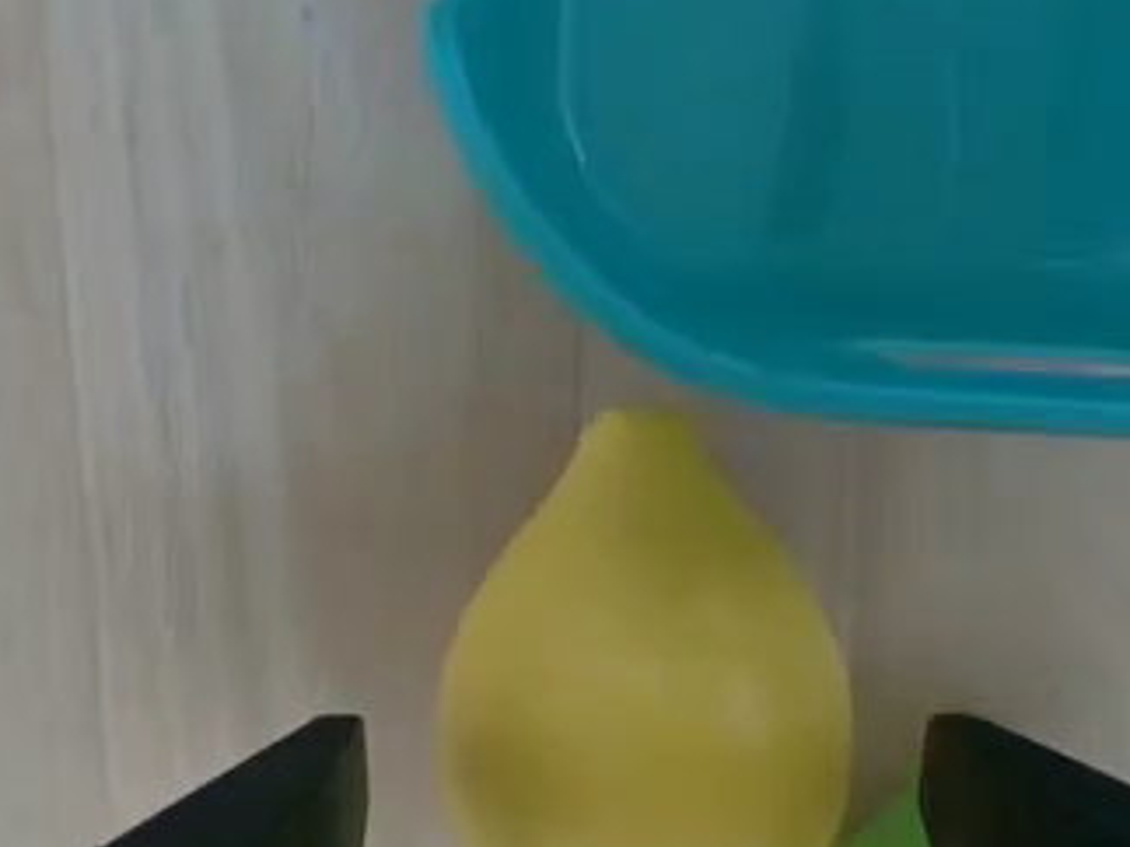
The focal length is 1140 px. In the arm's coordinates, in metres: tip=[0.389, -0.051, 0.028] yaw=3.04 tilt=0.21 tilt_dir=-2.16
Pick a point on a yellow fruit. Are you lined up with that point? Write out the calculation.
Yellow fruit: pixel (648, 705)
Where the gripper would land: (643, 752)
Gap right in the picture ≈ 0.001 m
Gap up in the picture ≈ 0.004 m
Picture right, in the arm's axes = (cos(yaw), sin(yaw)) = (cos(3.04), sin(3.04)) = (-0.995, 0.101)
Picture up, in the arm's axes = (-sin(yaw), cos(yaw)) = (-0.101, -0.995)
Move = gap right × picture right + gap up × picture up = 0.001 × (-0.995, 0.101) + 0.004 × (-0.101, -0.995) = (-0.001, -0.004) m
New position = tip + move = (0.389, -0.051) + (-0.001, -0.004) = (0.388, -0.055) m
Length of the move = √((-0.001)² + (-0.004)²) = 0.004 m
Lined up (within 0.02 m)? 0.004 < 0.02, so yes
